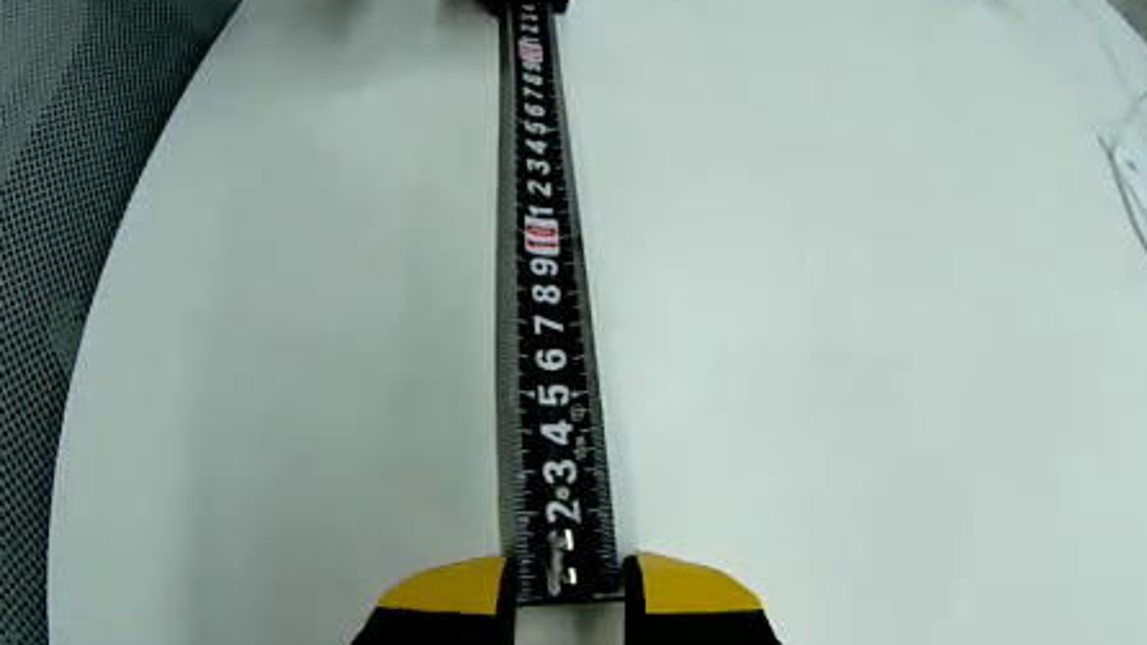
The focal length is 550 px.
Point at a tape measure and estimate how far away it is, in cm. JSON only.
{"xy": [554, 486], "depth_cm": 12.1}
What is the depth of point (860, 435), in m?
0.147
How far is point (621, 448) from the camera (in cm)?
14.5
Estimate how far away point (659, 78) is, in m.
0.222
